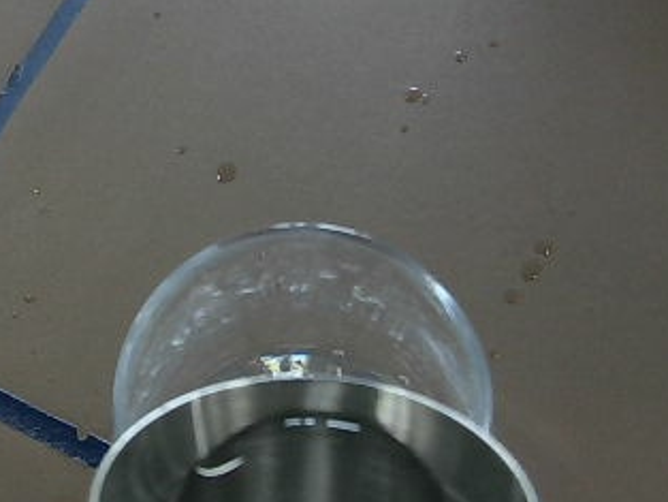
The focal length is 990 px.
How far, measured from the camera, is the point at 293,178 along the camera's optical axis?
0.409 metres

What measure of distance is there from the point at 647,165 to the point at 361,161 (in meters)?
0.113

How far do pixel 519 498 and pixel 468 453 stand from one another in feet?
0.048

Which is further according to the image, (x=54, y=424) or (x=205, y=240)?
(x=205, y=240)

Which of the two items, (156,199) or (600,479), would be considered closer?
(600,479)

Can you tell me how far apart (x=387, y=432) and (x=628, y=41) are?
0.897ft

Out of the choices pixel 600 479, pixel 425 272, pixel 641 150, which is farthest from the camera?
pixel 641 150

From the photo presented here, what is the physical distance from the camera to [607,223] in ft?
1.323

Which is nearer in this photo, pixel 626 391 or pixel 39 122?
pixel 626 391

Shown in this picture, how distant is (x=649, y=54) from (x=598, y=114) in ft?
0.125

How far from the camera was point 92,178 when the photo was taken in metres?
0.406

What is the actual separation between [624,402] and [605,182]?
0.297 ft

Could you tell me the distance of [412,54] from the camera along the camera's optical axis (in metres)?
0.435

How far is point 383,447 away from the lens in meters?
0.228

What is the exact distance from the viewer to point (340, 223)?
40.2 cm

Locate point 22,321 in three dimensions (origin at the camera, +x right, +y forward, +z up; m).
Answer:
(-0.122, 0.379, -0.028)

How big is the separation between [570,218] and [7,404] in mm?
230

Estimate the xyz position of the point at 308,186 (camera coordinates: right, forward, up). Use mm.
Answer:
(-11, 408, 26)

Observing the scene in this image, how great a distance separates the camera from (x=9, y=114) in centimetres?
41.9

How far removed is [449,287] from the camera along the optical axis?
1.277 feet

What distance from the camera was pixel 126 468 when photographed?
0.689 feet

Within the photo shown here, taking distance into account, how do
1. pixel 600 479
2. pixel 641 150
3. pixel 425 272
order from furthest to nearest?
pixel 641 150, pixel 425 272, pixel 600 479

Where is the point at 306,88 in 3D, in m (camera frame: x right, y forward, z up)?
(-0.012, 0.427, 0.070)
